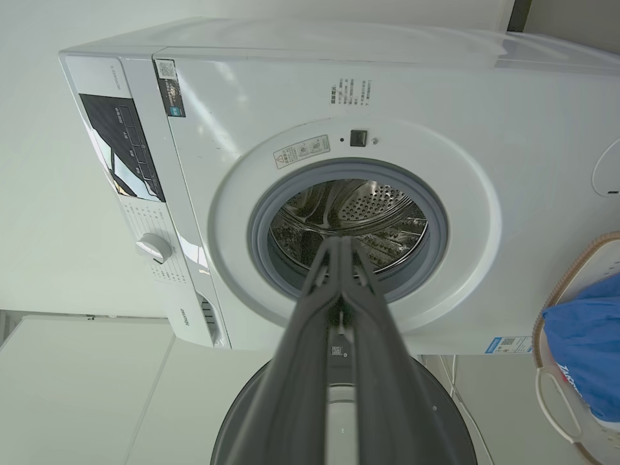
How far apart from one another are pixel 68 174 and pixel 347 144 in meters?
1.091

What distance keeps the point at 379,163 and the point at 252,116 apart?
18.3 cm

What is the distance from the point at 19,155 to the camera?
107.3cm

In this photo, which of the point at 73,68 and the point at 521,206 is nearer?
the point at 73,68

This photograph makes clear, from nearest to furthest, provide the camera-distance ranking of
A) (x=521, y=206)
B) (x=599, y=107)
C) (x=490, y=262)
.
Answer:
(x=599, y=107)
(x=521, y=206)
(x=490, y=262)

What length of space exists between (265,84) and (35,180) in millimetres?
1161

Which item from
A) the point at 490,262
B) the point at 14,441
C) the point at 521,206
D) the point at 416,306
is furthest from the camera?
the point at 14,441

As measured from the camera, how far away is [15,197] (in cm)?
117.8

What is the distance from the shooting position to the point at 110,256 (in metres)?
1.333

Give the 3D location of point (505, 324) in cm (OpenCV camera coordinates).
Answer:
(40.6, 19.2, 63.4)

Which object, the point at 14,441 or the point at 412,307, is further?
the point at 14,441

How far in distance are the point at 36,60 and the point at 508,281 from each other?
4.183 feet

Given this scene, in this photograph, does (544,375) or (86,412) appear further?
(86,412)

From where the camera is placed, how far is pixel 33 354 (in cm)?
146.1

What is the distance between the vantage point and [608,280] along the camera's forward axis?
424mm

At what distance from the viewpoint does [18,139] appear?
1.036 meters

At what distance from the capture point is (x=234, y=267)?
585 millimetres

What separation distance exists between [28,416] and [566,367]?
67.82 inches

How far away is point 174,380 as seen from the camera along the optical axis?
134.0cm

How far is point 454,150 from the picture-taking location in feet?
1.377

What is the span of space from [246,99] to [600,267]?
1.776 feet

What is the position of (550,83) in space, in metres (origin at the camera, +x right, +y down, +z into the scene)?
(0.282, -0.176, 0.346)

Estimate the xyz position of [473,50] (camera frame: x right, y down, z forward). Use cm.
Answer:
(23.2, -26.0, 43.0)
